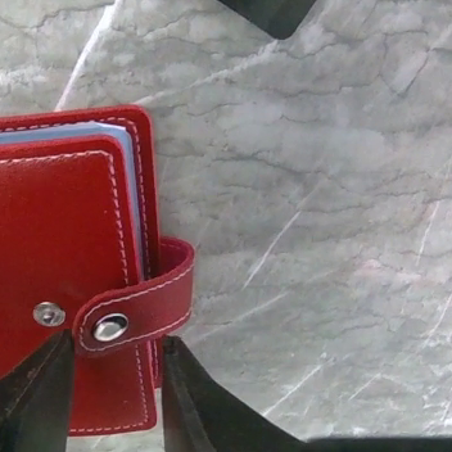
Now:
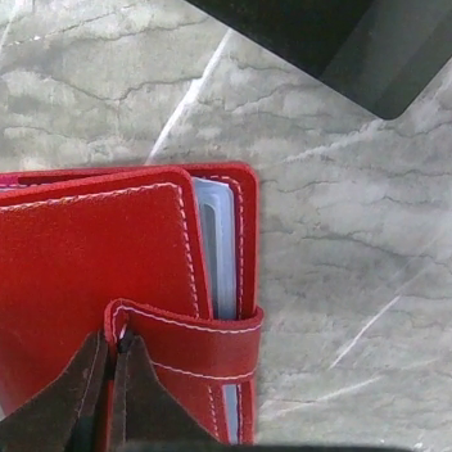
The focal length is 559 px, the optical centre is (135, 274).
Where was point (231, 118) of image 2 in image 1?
[143, 44]
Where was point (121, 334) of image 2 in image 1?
moved
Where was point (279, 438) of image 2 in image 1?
[201, 363]
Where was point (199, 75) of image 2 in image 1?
[112, 1]
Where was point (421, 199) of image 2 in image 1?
[313, 118]
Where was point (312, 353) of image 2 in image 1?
[227, 274]
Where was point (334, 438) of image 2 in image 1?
[250, 357]
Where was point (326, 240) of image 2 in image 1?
[234, 162]
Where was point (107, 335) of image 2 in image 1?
moved
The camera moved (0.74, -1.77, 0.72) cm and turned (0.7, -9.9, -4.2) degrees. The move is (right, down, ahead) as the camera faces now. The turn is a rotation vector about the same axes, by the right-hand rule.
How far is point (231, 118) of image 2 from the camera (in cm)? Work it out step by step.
Match in image 1: (143, 44)
Lens distortion: small
Without the rotation = (143, 44) rotated by (-0.7, 9.9, 4.2) degrees = (257, 52)
Disparity in y = 52 − 118 = -66 px
Pixels from centre = 52 − 274 = -222 px
Depth = (focal length × move down − pixels from centre × move ahead) / disparity = (559 × (-1.77) − (-222) × 0.72) / (-66) = (-989.43 − (-159.84)) / (-66) = -829.59 / (-66) = 12.6 cm
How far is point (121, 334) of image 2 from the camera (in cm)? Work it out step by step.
Match in image 1: it moved, so can't triangulate
Estimated depth ≈ 14.1 cm
